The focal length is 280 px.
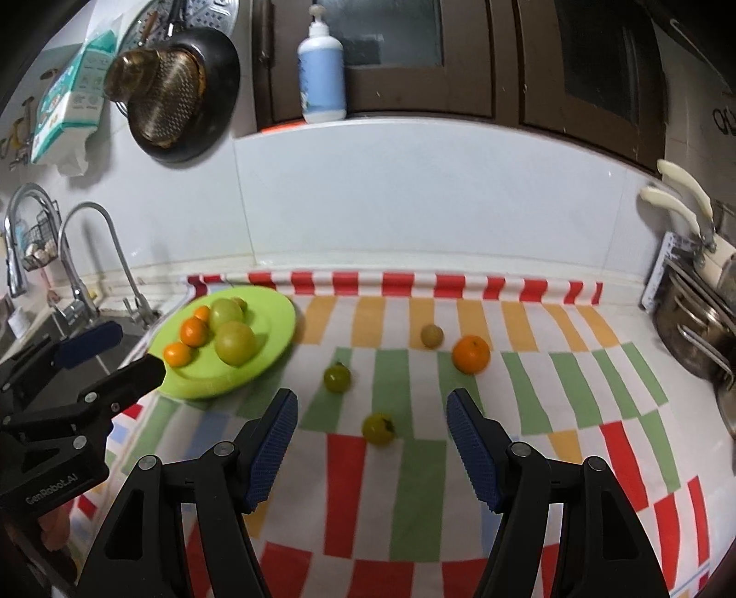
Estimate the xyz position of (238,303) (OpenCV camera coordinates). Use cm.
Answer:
(-19.3, -1.9, 37.6)

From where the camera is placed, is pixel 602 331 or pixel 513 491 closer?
pixel 513 491

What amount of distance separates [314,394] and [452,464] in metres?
0.15

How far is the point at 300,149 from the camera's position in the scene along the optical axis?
319mm

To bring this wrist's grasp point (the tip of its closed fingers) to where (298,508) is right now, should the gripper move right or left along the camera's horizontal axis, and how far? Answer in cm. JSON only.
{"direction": "left", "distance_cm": 5.9}

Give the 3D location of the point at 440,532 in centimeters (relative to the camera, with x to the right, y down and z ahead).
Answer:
(5.1, 16.0, 16.1)

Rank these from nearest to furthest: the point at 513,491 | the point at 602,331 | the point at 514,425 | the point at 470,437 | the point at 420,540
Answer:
the point at 513,491, the point at 470,437, the point at 420,540, the point at 514,425, the point at 602,331

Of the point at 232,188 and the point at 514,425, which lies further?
the point at 232,188

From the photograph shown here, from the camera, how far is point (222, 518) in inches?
1.81

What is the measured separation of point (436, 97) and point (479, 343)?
347 millimetres

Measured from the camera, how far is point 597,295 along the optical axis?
0.37 m

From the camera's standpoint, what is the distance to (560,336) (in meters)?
0.33

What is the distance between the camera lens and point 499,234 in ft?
1.20

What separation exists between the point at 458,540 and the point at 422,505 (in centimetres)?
4.2

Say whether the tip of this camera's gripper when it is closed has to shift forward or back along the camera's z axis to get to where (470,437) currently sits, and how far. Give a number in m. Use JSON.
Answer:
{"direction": "back", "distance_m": 0.041}

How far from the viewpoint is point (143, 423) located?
0.23 metres

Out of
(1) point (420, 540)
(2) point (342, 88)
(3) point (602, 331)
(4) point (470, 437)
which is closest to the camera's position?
(4) point (470, 437)

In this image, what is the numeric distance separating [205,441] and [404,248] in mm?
348

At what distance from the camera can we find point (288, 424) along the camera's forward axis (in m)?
0.10

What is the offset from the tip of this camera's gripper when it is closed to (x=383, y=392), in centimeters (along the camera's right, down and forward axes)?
(1.0, 4.0, 14.7)

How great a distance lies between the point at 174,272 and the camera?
17.46 inches

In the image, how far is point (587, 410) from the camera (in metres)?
0.23

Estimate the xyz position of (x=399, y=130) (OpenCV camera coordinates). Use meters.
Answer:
(0.034, -0.230, 0.296)

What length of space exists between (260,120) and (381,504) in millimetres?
517

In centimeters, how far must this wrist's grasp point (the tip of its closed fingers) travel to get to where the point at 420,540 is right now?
13.5

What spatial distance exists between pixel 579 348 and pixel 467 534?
11.08 inches
